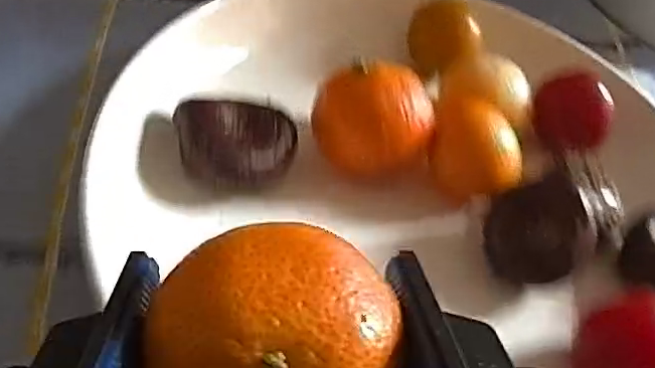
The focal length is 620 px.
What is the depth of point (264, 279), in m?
0.092
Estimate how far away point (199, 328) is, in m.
0.088
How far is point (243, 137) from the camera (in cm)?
21.3
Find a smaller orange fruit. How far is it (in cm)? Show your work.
Position in the image: (477, 159)
Endpoints: (469, 95), (478, 196)
Apparent size = √((478 − 469)² + (196 − 95)²) = 101 px
Actual size ≈ 3.8 cm
Distance from the camera = focal length × actual size ÷ apparent size = 620 × 3.8 ÷ 101 = 23.3 cm
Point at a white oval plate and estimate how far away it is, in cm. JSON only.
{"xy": [270, 41], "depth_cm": 26.8}
